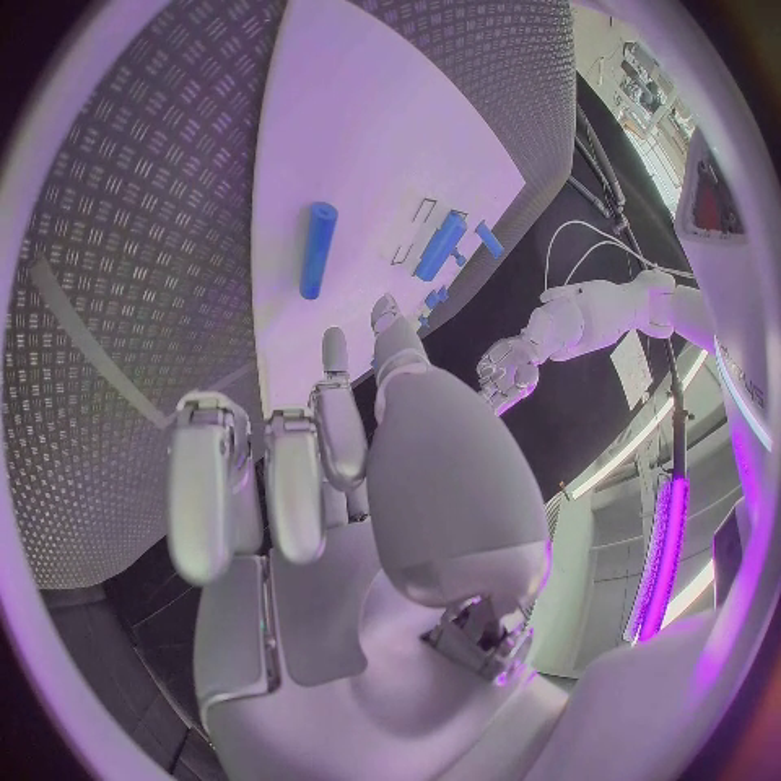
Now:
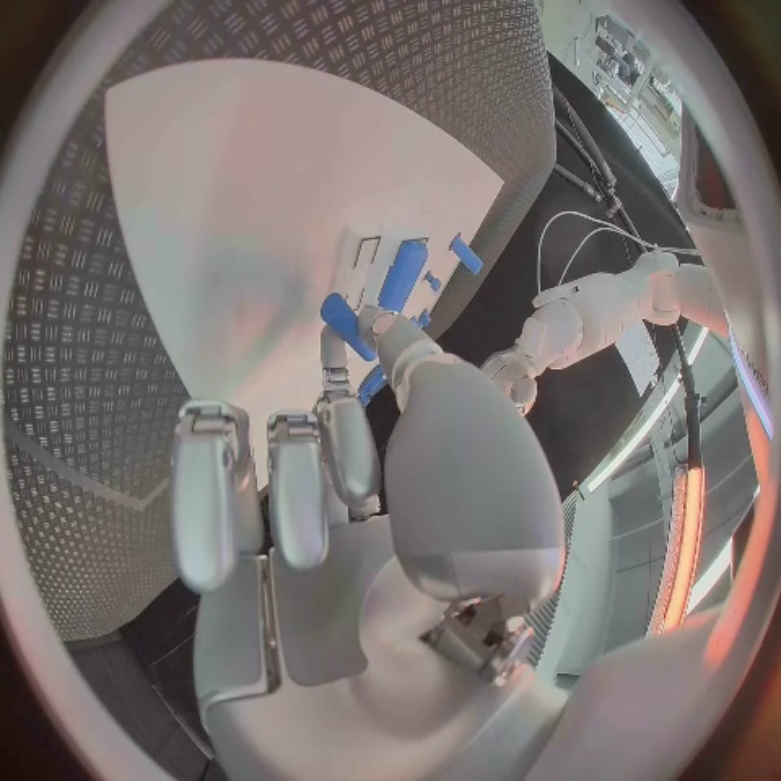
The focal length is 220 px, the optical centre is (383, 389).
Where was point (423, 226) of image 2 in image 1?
[463, 203]
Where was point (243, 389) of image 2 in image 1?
[297, 312]
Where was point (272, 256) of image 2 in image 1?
[359, 190]
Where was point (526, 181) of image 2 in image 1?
[544, 183]
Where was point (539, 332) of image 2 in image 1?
[544, 324]
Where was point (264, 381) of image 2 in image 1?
[315, 310]
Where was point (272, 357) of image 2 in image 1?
[329, 286]
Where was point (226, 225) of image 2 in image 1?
[338, 150]
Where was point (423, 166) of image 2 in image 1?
[471, 154]
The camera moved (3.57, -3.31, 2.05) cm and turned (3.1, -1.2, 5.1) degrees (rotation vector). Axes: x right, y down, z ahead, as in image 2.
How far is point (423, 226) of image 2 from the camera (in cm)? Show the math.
In image 1: (463, 203)
Lens distortion: too large to triangulate
Estimated depth ~ 18.0 cm
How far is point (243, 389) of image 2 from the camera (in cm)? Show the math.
In image 1: (297, 312)
Lens distortion: too large to triangulate
Estimated depth ~ 14.1 cm
